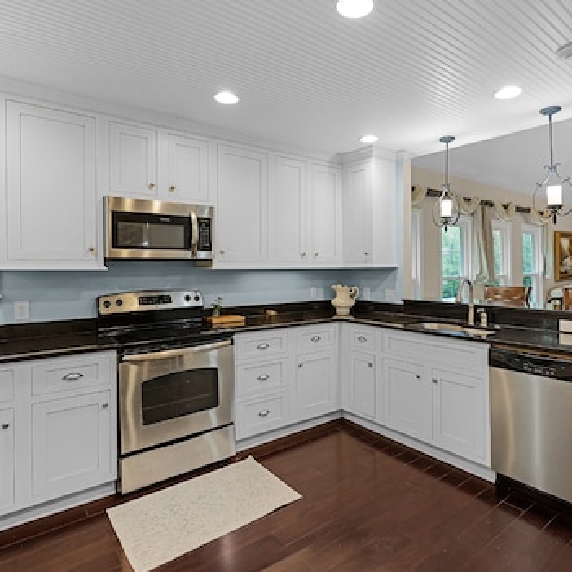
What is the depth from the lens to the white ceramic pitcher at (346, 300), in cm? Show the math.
Edge pixels: (343, 284), (343, 316)
Actual size parallel to the image plane ≈ 31.1 cm
Size in the image = 316 − 284 = 32 px
Focal length ≈ 410 px
Distance = focal length × actual size / size in the image = 410 × 31.1 / 32 = 398.5 cm
